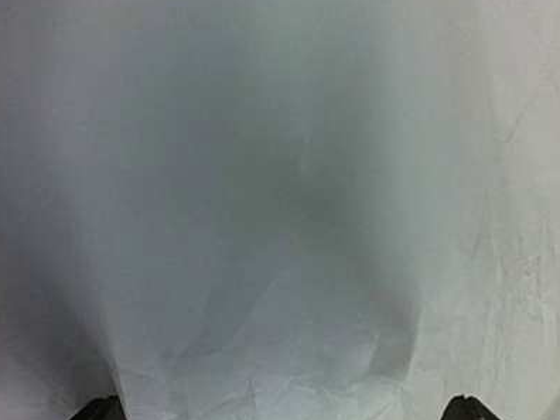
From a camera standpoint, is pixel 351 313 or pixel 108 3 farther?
pixel 351 313

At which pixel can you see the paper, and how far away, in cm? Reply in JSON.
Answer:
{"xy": [272, 103], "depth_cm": 9.4}

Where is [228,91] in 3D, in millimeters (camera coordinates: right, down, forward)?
(-10, -22, 89)

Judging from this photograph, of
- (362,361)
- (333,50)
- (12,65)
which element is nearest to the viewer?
(12,65)

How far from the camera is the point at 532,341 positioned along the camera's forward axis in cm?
16.0

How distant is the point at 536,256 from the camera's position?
0.481 feet

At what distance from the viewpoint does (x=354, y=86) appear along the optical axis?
0.10 meters

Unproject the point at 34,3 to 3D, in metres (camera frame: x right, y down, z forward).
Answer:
(-0.043, -0.035, 0.070)

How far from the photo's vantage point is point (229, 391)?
10.7cm

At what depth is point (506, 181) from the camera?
0.426 feet

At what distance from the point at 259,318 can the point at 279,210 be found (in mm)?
25

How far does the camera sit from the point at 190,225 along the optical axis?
0.09 meters

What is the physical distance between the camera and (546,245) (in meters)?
0.15

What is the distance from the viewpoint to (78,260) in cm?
8.5

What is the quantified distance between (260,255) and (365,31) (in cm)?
5.3

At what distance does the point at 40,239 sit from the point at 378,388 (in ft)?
0.32

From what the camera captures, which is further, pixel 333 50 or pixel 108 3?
pixel 333 50

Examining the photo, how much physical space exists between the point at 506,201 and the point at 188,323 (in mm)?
96
